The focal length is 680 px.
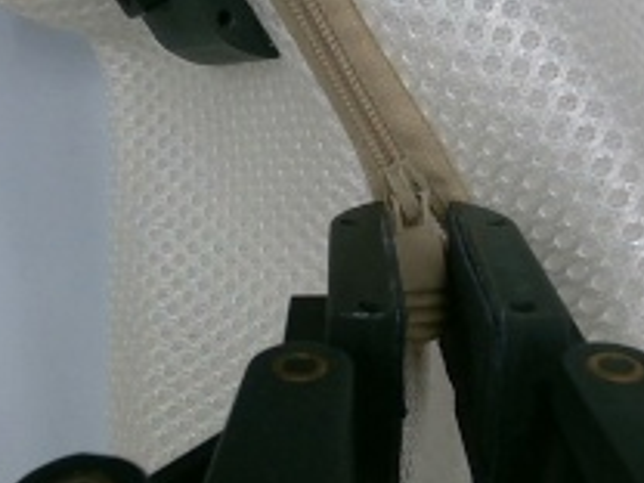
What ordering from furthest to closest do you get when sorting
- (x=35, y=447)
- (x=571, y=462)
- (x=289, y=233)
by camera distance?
(x=35, y=447) > (x=289, y=233) > (x=571, y=462)

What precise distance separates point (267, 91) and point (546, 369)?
7.7 centimetres

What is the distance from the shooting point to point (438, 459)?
0.321 ft

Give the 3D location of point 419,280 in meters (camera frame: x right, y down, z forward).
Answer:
(0.013, 0.005, 0.090)

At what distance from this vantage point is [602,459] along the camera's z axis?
5.8cm

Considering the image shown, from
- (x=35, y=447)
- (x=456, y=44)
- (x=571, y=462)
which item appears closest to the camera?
(x=571, y=462)

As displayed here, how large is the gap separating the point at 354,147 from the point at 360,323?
0.110ft

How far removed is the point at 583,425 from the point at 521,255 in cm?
2.6

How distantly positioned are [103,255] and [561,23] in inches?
4.56

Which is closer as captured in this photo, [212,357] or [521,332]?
[521,332]

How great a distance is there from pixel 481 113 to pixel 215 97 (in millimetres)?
65

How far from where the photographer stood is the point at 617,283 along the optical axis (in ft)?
0.312

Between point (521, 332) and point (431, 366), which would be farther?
point (431, 366)

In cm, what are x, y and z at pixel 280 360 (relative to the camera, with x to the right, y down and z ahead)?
(-0.4, 1.2, 6.9)

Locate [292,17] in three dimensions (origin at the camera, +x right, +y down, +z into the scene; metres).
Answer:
(-0.004, -0.033, 0.097)

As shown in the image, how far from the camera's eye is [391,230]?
91 mm

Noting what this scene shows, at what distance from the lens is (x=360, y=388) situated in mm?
75

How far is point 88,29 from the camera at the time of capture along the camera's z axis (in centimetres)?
15.7

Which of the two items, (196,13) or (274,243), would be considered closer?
(196,13)

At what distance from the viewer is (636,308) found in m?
0.095

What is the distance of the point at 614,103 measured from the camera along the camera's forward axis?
0.095 m

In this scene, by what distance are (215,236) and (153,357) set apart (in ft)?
0.109

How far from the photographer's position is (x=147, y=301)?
15.6 centimetres
